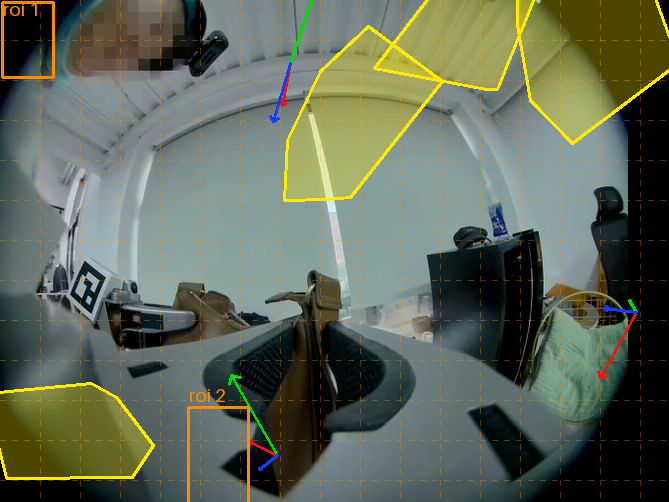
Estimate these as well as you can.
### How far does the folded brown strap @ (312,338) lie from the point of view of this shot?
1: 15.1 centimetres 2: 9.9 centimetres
2

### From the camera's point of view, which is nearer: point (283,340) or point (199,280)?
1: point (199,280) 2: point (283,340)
2

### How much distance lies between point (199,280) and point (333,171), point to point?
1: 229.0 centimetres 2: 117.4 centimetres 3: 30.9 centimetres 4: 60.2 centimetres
2

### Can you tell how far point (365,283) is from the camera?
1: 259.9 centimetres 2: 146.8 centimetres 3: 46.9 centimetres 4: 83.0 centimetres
4

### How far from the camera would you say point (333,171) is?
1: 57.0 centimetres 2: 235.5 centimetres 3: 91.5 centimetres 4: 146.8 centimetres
3

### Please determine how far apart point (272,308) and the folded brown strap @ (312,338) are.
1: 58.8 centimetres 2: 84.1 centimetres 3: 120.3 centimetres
2

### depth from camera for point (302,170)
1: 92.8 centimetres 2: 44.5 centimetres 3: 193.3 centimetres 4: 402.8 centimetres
1

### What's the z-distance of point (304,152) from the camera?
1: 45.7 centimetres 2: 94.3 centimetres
2

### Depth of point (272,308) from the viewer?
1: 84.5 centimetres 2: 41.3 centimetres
1

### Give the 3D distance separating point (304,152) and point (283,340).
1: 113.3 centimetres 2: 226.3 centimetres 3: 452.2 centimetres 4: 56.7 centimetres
1

